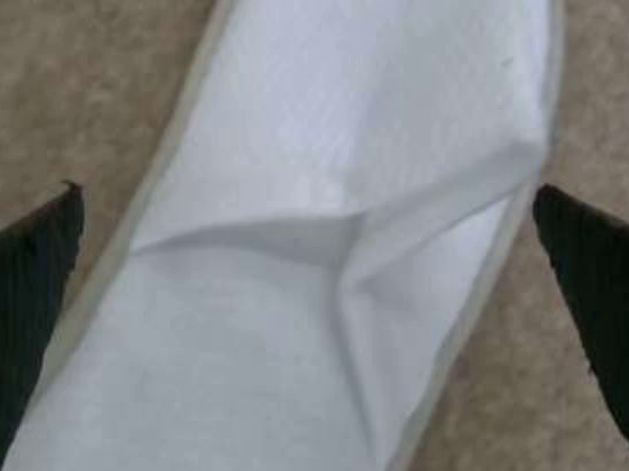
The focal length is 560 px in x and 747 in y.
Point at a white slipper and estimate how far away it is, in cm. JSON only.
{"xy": [253, 351], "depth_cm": 14.1}
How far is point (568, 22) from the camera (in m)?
0.220
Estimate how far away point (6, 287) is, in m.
0.090
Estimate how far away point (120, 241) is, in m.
0.151
